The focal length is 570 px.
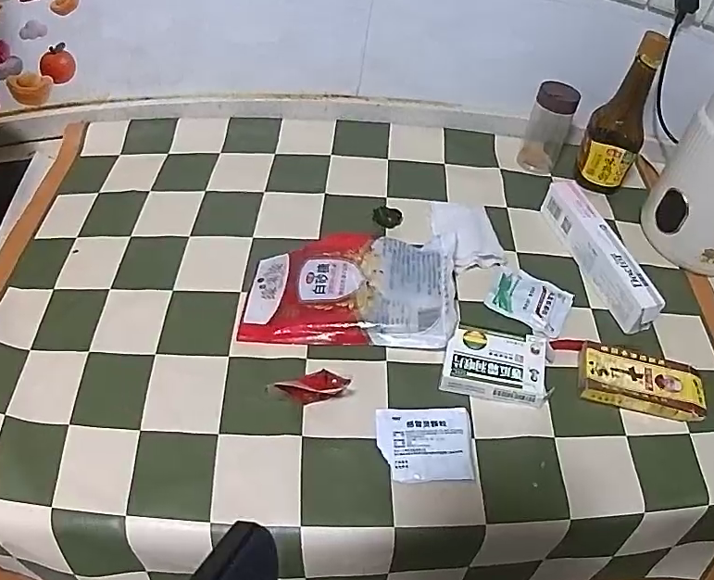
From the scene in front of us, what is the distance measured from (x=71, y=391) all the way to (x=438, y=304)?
0.383 m

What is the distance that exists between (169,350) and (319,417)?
0.166 metres

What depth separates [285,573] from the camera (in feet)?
1.509

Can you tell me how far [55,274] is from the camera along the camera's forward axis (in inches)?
23.56

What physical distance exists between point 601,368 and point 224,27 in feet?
2.063

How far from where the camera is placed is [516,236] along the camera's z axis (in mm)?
672

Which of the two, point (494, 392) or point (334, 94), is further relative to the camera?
point (334, 94)

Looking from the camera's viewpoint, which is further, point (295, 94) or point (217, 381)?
point (295, 94)

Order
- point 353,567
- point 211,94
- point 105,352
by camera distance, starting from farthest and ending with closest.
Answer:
point 211,94 > point 105,352 > point 353,567

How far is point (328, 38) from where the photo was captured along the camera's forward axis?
712 mm

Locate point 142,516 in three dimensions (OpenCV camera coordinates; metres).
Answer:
(-0.189, 0.176, 0.428)

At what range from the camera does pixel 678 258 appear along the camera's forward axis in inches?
25.74

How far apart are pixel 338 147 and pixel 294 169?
0.073 meters

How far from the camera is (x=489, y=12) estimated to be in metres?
0.674

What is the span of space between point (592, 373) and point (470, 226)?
0.238 metres

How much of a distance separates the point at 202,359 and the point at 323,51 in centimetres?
43.7

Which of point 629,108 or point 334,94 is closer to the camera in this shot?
point 629,108

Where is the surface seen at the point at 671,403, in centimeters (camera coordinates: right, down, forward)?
(31.2, 11.1, 50.1)

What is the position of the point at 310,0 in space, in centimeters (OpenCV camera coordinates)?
(-8.0, -36.8, 67.0)

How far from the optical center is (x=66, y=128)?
767 millimetres

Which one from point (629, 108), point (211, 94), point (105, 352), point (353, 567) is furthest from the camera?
point (211, 94)

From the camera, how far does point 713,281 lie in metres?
0.646

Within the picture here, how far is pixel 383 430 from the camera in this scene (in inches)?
19.30
